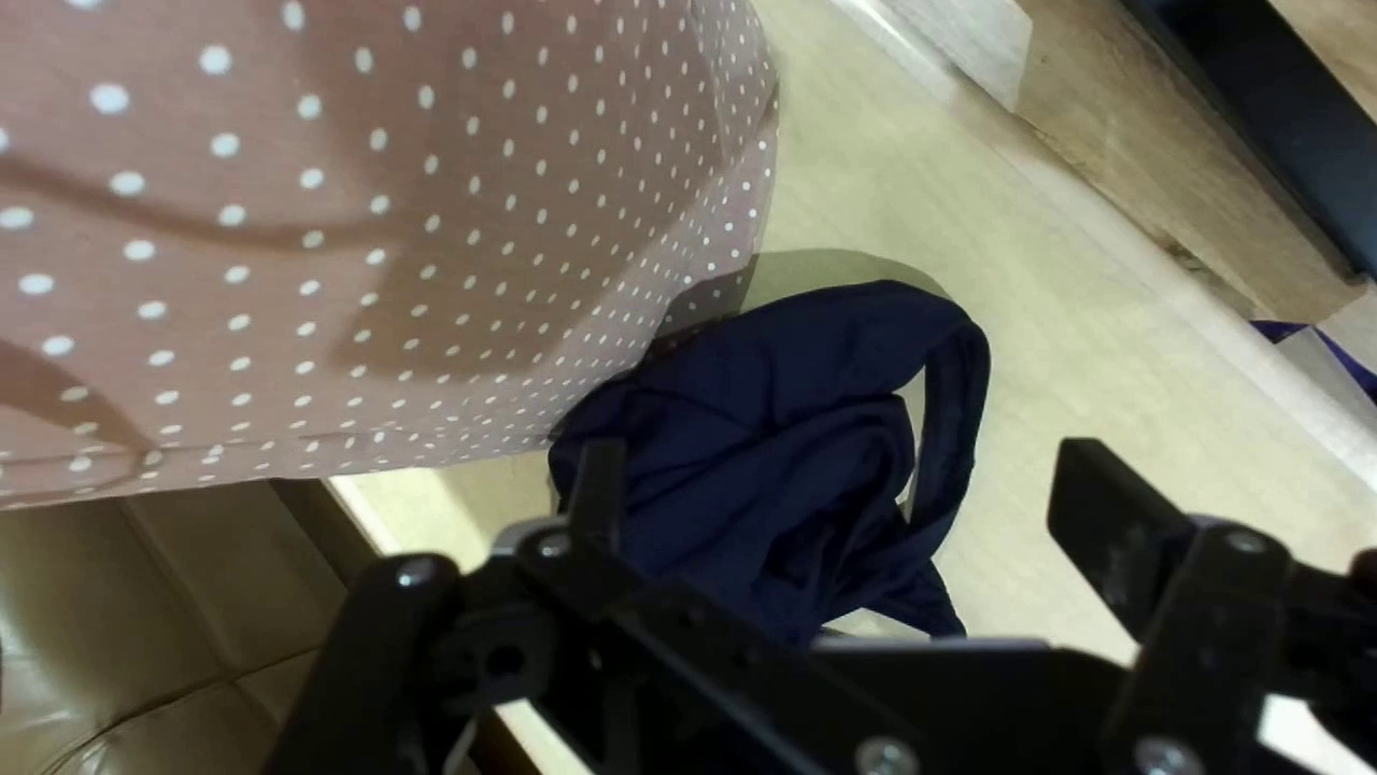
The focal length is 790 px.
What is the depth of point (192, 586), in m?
0.799
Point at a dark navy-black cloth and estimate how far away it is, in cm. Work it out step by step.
Pixel: (762, 426)
Edge pixels: (561, 434), (969, 475)
Apparent span = sqrt((969 - 561)^2 + (475 - 434)^2) = 410 px
Physical span ≈ 22.7 cm
Depth = focal length * physical span / apparent span = 790 * 22.7 / 410 = 43.7 cm
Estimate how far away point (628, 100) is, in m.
0.266
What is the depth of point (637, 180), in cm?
29.8
